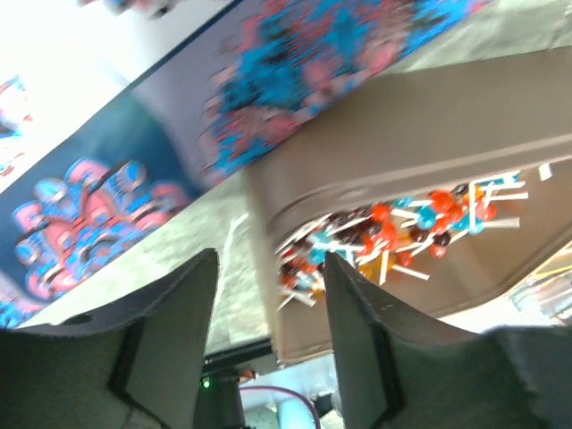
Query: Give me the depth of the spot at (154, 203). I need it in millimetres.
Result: 149 mm
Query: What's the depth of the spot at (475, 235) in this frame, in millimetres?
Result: 277 mm
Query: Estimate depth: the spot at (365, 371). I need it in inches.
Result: 2.9 in
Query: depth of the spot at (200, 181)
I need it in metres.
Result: 0.149 m
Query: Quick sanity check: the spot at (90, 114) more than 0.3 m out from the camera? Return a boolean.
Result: false
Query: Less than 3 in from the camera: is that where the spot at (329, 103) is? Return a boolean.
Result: false
